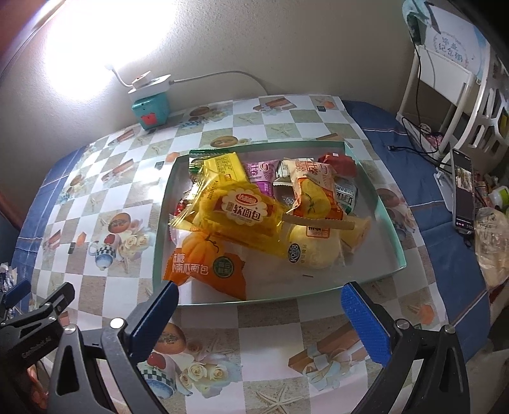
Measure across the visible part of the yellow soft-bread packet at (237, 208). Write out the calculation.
Real size ≈ 6.0 cm
Endpoints: (228, 241), (245, 181)
Size in pixels = √((245 - 228)² + (241 - 181)²) = 62 px
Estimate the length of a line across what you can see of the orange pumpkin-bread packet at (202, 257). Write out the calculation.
Real size ≈ 7.3 cm
Endpoints: (173, 251), (242, 267)
Size in pixels = √((242 - 173)² + (267 - 251)²) = 71 px
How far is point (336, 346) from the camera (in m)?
0.17
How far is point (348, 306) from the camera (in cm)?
9.5
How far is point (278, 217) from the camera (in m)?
0.18
